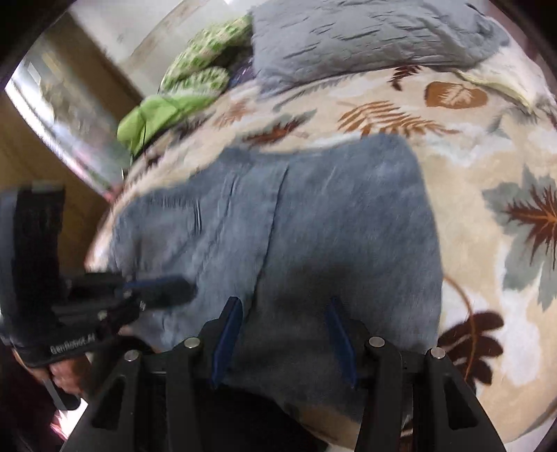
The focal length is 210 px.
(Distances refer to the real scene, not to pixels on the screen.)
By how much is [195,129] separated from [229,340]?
0.607 m

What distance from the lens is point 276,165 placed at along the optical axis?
193 millimetres

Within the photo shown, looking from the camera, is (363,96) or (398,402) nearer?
(398,402)

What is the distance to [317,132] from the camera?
0.826 ft

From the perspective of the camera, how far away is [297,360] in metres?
0.112

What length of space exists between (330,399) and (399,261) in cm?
8.9

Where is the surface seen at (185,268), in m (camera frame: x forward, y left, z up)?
(0.185, 0.091, -0.023)

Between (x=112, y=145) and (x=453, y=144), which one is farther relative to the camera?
(x=112, y=145)

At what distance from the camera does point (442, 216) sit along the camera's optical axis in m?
0.126

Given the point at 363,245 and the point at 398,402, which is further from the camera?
the point at 363,245

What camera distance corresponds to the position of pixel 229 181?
22.3 centimetres

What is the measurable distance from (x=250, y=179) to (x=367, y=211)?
11.5cm

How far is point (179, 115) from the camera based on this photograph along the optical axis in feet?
1.678

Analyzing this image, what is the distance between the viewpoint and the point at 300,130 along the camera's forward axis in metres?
0.272

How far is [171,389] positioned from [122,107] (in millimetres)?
1366

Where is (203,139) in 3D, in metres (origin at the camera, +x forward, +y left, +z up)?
(0.419, 0.179, 0.238)

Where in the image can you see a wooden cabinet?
[26, 153]

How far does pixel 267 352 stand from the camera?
121 millimetres
